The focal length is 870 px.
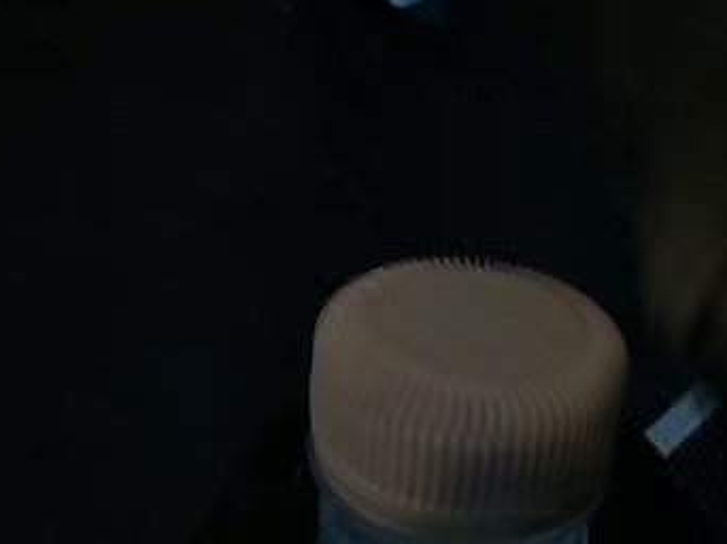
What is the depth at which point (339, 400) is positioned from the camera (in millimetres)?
73

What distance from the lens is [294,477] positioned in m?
0.077

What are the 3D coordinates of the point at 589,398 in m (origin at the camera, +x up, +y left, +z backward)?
(-0.010, -0.018, -0.070)

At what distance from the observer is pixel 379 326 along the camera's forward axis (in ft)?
0.248

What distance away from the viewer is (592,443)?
7.0 centimetres

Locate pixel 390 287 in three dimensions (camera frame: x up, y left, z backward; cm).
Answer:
(-0.2, -0.3, -8.3)

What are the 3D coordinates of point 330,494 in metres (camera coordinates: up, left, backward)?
(-0.019, 0.003, -0.075)

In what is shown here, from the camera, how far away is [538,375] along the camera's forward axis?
0.069 metres

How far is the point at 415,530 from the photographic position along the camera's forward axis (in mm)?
70

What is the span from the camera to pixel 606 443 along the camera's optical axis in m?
0.072

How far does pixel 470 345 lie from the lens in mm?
73

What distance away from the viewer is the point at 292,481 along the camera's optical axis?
3.01 inches
